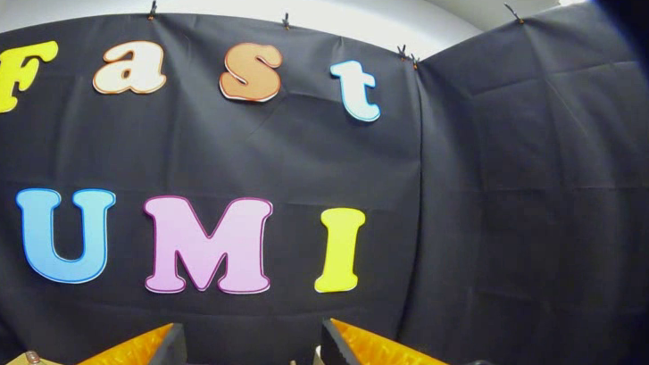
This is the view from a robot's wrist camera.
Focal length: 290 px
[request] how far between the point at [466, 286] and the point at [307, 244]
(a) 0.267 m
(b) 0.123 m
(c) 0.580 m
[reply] c
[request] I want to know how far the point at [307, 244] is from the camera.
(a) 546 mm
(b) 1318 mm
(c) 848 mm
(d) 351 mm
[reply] c
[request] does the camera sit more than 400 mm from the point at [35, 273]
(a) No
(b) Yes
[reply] b
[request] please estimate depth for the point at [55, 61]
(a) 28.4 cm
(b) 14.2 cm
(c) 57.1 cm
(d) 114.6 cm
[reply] c
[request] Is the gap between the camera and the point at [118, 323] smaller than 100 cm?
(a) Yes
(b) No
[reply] a
